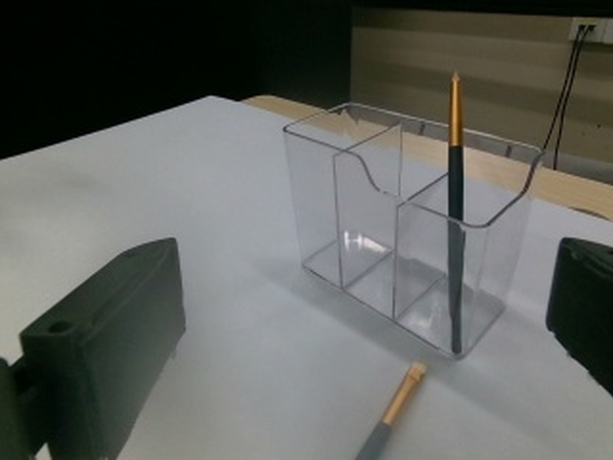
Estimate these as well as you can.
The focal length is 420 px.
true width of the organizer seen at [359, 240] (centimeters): 13
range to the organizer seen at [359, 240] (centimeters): 23
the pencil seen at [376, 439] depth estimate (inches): 7
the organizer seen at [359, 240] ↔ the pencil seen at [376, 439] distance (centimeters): 10
